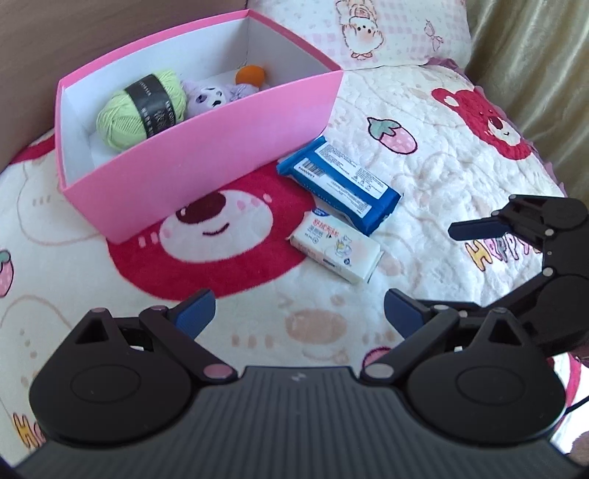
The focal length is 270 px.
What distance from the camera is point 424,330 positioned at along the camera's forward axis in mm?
76

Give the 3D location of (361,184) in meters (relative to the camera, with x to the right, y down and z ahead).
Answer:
(0.071, -0.047, 0.295)

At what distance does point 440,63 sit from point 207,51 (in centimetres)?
50.2

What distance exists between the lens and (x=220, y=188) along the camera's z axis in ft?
0.946

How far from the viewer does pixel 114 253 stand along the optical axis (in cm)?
23.5

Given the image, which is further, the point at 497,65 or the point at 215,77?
the point at 497,65

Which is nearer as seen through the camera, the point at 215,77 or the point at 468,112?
the point at 215,77

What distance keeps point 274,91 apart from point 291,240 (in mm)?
137

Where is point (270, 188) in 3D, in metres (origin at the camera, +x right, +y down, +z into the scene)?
(-0.029, -0.042, 0.294)

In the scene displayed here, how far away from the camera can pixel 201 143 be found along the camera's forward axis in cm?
21.3

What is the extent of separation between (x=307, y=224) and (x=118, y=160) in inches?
6.93

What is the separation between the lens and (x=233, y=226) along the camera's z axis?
26.5 centimetres

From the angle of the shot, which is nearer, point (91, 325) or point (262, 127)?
point (91, 325)

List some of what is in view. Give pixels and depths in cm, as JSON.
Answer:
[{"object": "small white tissue pack", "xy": [336, 246], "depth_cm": 25.2}, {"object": "purple plush toy", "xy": [211, 97], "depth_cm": 29.6}, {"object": "blue wipes pack", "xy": [338, 183], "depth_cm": 28.8}, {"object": "cream blanket", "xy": [442, 154], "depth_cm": 35.7}, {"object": "pink box", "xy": [207, 148], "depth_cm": 22.3}, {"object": "green yarn ball", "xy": [142, 108], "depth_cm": 25.2}]

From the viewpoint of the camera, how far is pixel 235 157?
0.261 m

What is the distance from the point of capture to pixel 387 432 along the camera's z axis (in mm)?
40

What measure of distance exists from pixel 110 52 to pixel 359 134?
35.0 centimetres

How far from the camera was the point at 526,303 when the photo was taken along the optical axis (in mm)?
110
